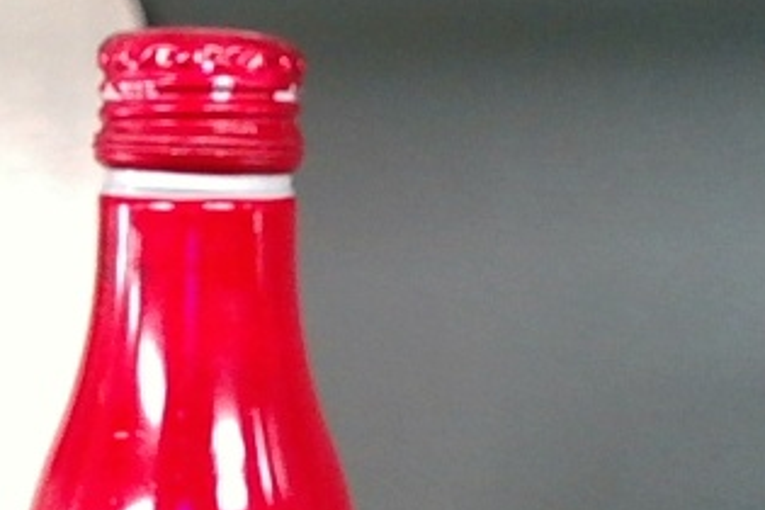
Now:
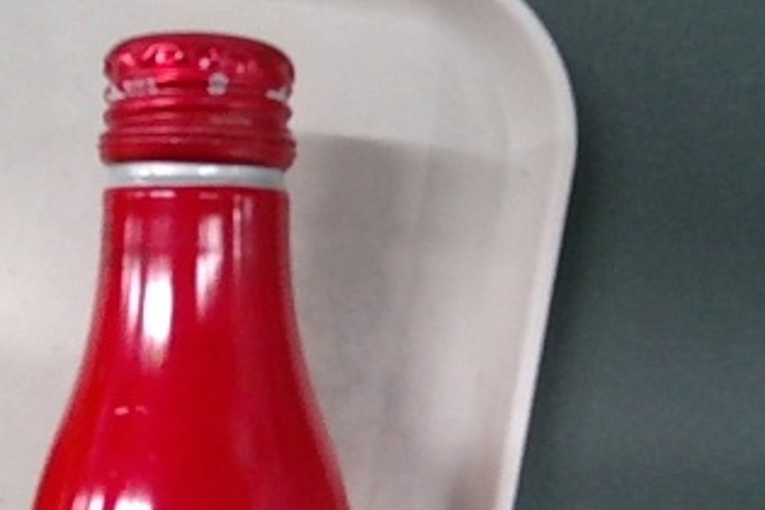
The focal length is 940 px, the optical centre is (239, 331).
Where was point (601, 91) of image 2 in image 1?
[154, 5]
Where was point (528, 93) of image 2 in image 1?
[121, 11]
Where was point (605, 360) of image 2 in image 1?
hidden
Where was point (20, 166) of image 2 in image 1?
out of view
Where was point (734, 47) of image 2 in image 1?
out of view
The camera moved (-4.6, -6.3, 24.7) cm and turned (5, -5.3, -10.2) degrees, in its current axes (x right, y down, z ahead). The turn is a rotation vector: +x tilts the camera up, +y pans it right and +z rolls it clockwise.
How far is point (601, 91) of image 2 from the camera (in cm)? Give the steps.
In image 1: (154, 5)
Lens distortion: small
Without the rotation = (154, 5) rotated by (-5, 5.3, 10.2) degrees = (292, 93)
Parallax in x = 292 - 601 = -309 px
Pixels from centre = 292 - 239 = 53 px
Depth = (focal length · move right - pixels from centre · move ahead) / parallax = (940 · (-4.6) - 53 · 24.7) / (-309) = (-4324 - 1309.1) / (-309) = -5633.1 / (-309) = 18.2 cm
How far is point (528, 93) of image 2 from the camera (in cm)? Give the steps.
In image 1: (121, 11)
Lens distortion: small
Without the rotation = (121, 11) rotated by (-5, 5.3, 10.2) degrees = (260, 93)
Parallax in x = 260 - 528 = -268 px
Pixels from centre = 260 - 239 = 21 px
Depth = (focal length · move right - pixels from centre · move ahead) / parallax = (940 · (-4.6) - 21 · 24.7) / (-268) = (-4324 - 518.7) / (-268) = -4842.7 / (-268) = 18.1 cm
